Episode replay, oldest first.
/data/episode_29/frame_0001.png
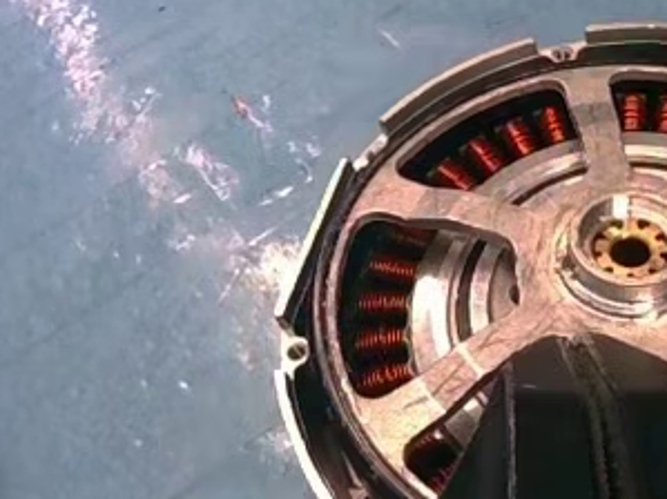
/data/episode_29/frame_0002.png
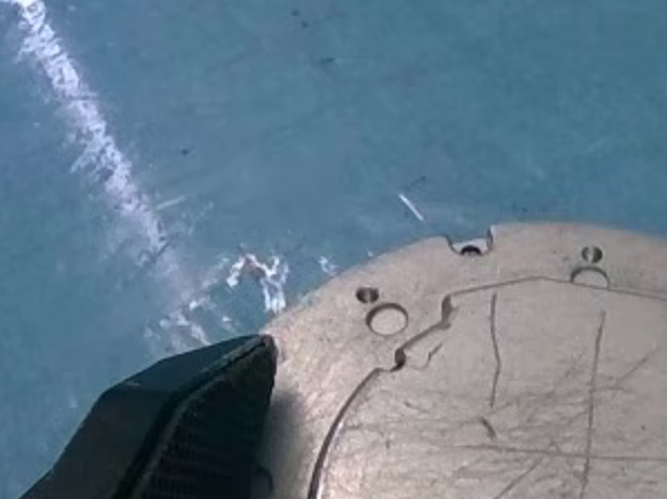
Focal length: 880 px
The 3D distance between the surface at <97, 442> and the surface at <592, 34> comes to 18 cm.
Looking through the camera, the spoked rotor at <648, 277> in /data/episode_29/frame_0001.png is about 10 cm away.
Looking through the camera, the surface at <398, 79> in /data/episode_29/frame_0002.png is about 22 cm away.
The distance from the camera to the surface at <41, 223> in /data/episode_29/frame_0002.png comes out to 22 cm.
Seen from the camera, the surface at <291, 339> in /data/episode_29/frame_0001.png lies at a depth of 13 cm.
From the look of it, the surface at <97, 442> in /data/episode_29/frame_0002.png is 8 cm from the camera.
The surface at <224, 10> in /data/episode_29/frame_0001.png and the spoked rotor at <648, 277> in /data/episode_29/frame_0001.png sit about 15 cm from each other.
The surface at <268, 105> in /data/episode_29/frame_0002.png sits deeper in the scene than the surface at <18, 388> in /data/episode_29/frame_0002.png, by 4 cm.
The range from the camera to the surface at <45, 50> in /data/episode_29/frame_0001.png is 23 cm.
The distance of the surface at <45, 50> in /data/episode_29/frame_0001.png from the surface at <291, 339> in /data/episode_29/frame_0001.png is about 14 cm.
